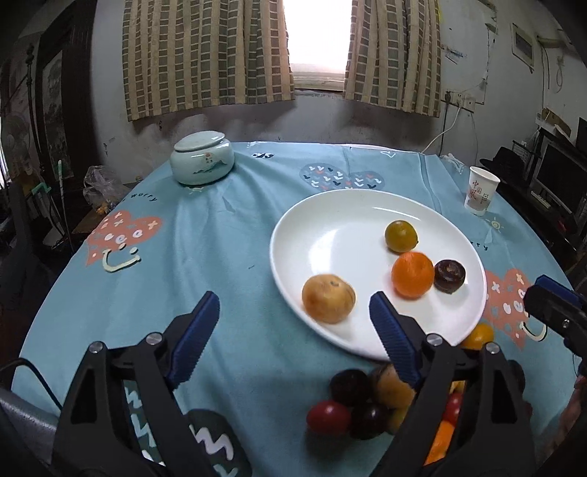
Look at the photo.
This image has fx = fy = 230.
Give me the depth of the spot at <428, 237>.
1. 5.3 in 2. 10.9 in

2

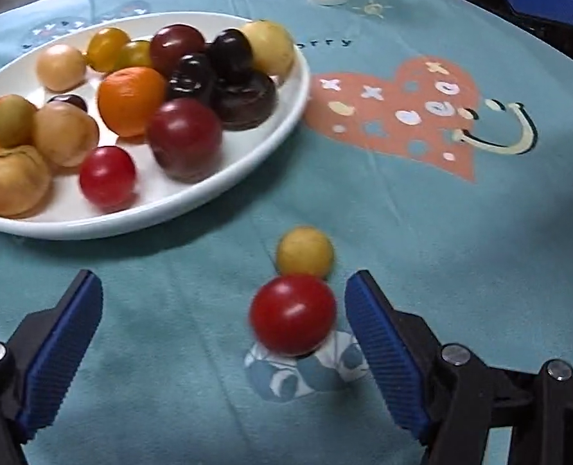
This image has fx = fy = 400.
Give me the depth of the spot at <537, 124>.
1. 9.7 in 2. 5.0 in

1

